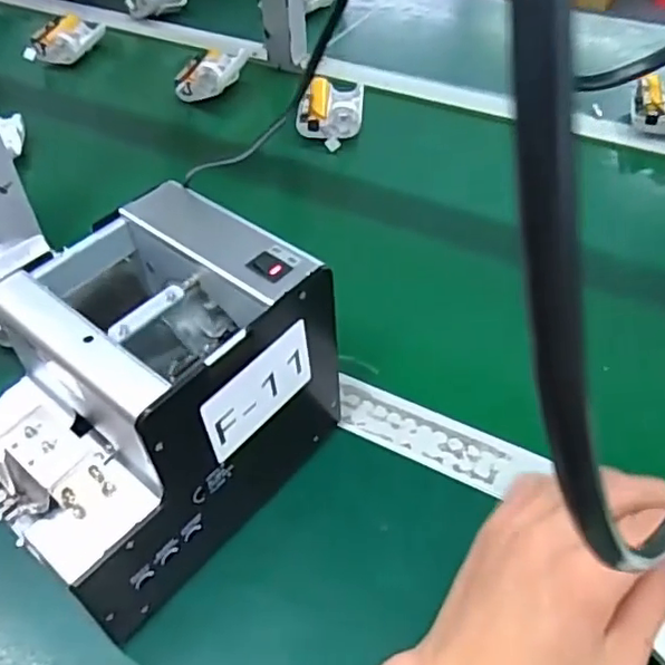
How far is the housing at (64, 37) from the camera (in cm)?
85.6
